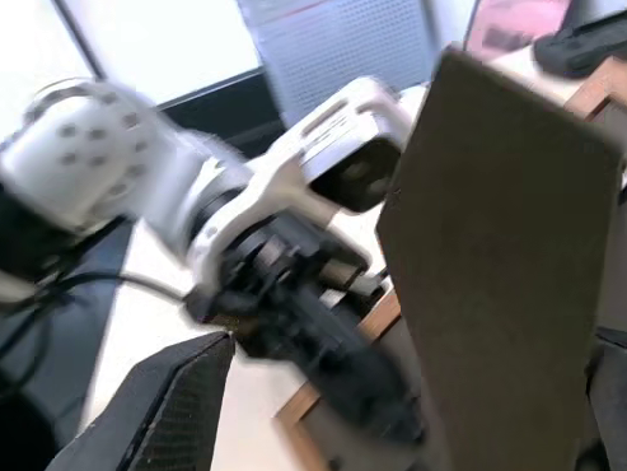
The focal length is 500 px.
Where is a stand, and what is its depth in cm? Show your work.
Location: (500, 283)
Edges: (388, 264), (598, 297)
Apparent size = √((598 - 388)² + (297 - 264)²) = 213 px
True size ≈ 4.2 cm
Depth = focal length × true size / apparent size = 500 × 4.2 / 213 = 9.9 cm
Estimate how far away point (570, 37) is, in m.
0.654
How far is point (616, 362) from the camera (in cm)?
8.6
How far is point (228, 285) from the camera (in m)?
0.215
